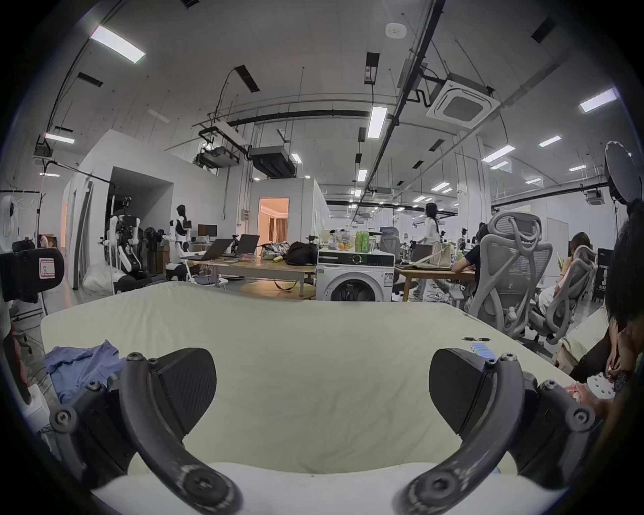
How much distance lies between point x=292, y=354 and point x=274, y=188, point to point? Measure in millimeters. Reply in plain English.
The distance of point x=292, y=354 from point x=274, y=188 is about 6541 millimeters.
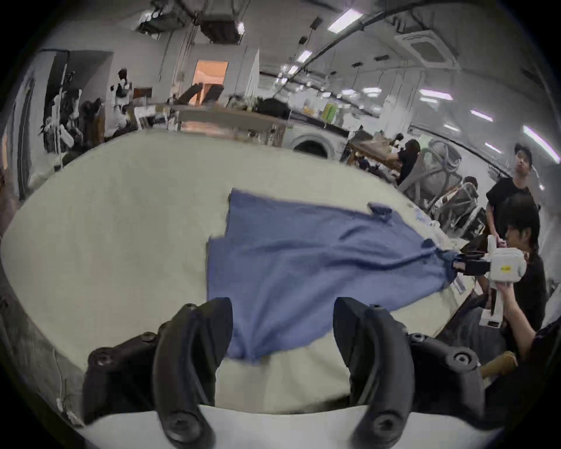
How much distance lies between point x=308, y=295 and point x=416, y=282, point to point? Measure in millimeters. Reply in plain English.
The distance of point x=308, y=295 from point x=416, y=282 is about 273 millimeters.
